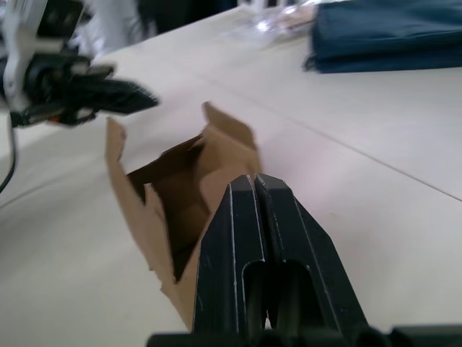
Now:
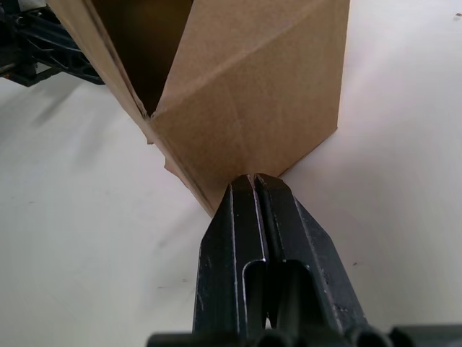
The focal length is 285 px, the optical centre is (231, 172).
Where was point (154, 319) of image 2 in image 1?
out of view
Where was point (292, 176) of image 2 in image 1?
hidden
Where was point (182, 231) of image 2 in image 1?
out of view
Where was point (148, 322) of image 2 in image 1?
out of view
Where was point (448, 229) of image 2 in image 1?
out of view
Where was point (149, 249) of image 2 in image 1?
out of view
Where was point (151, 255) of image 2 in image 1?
out of view
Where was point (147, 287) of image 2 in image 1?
out of view
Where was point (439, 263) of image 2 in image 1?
out of view
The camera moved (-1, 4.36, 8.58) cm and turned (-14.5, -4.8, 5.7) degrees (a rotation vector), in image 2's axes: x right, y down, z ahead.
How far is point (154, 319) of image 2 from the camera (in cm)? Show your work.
Same point in image 1: out of view, so can't triangulate
Estimated depth: about 10.1 cm
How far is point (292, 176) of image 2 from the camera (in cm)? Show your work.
Same point in image 1: hidden, so can't triangulate
Estimated depth: about 11.3 cm
